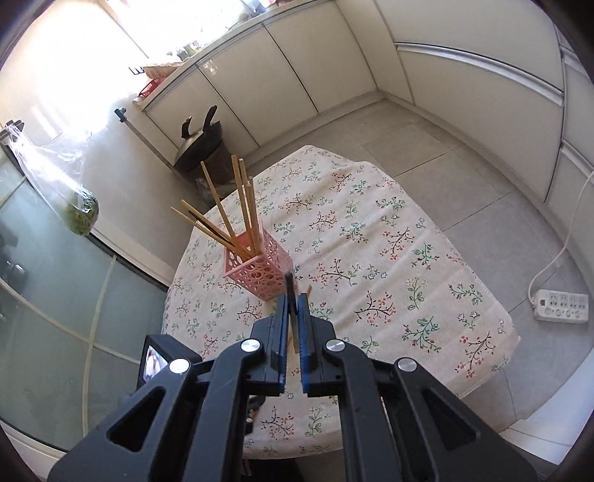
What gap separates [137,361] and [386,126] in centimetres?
133.4

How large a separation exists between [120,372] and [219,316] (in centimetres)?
29.0

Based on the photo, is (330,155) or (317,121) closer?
(330,155)

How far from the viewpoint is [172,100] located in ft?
3.106

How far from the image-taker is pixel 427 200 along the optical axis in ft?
2.081

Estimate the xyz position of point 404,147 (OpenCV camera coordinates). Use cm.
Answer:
(47.2, -41.6, 82.0)

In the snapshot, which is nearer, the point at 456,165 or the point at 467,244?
the point at 467,244

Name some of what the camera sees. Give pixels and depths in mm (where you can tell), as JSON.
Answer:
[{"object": "cloth-covered bench", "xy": [464, 334], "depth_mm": 204}, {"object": "power strip", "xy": [561, 306]}, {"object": "dark bin", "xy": [202, 148], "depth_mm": 941}, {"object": "pink perforated holder", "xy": [258, 269], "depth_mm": 331}]

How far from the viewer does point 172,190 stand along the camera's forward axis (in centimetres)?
99.6

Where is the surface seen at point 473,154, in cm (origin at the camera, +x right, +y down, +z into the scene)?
(68.6, -34.6, 61.5)

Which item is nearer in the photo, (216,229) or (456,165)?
(216,229)

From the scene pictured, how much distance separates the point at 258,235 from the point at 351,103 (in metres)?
1.225

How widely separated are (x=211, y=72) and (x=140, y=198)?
752 millimetres

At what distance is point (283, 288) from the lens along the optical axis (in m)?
0.374

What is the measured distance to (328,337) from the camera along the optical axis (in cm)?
8.7

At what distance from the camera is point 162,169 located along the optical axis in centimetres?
97.4

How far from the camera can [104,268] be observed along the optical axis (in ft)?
1.445

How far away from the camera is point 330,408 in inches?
9.26
